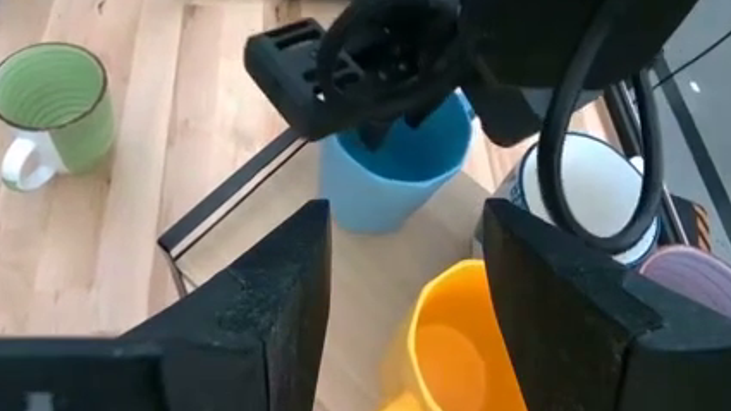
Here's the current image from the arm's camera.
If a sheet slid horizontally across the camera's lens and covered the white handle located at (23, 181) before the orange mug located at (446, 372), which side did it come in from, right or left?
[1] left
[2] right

1

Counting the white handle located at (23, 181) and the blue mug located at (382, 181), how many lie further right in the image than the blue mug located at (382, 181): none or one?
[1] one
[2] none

2

